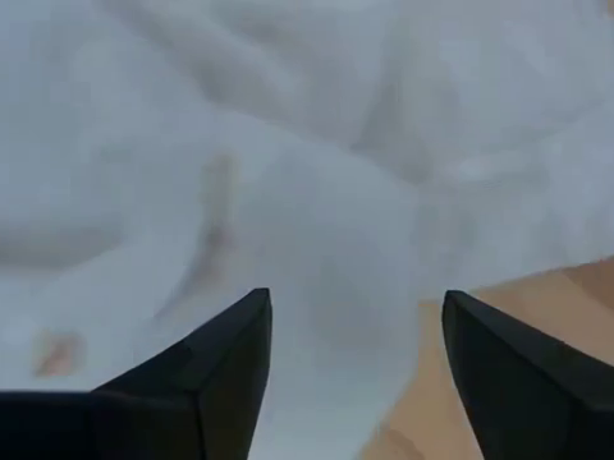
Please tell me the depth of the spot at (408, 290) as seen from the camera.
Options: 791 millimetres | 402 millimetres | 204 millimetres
204 millimetres
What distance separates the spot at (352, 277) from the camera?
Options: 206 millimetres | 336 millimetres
206 millimetres
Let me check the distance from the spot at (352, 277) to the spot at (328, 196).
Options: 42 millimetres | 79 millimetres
42 millimetres
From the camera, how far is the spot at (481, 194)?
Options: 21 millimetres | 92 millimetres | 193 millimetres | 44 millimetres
193 millimetres
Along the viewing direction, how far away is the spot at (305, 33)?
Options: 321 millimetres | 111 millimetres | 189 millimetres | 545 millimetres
189 millimetres
